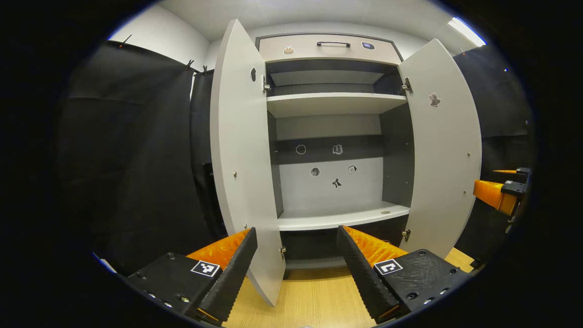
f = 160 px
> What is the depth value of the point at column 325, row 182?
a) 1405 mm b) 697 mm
b
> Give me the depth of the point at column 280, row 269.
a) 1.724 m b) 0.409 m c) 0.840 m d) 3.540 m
b
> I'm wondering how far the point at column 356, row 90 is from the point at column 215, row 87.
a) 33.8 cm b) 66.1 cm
b
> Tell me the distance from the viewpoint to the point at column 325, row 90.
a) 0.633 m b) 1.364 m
a
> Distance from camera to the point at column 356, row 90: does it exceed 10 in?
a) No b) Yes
b
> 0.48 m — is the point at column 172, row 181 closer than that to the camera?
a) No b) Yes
a
